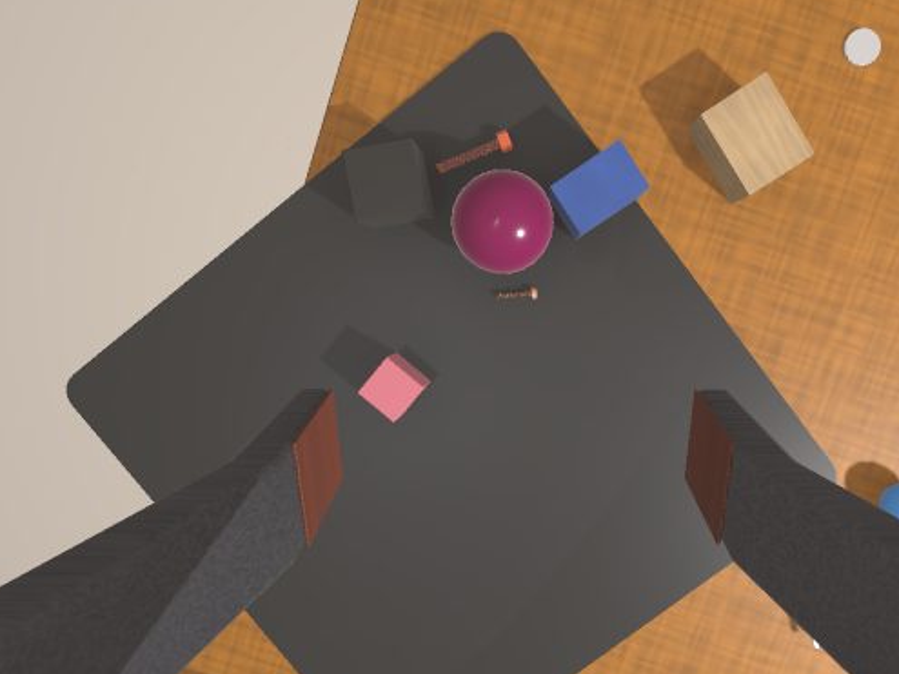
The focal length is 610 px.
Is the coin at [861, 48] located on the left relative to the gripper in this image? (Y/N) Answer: N
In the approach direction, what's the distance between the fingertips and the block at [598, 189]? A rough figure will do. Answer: Approx. 0.29 meters
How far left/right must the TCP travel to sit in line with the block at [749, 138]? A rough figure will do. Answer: Right by 0.15 meters
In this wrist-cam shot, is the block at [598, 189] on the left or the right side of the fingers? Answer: Right
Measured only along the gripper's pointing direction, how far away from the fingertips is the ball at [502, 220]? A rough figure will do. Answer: Approx. 0.26 meters
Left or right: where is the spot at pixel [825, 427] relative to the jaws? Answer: Right
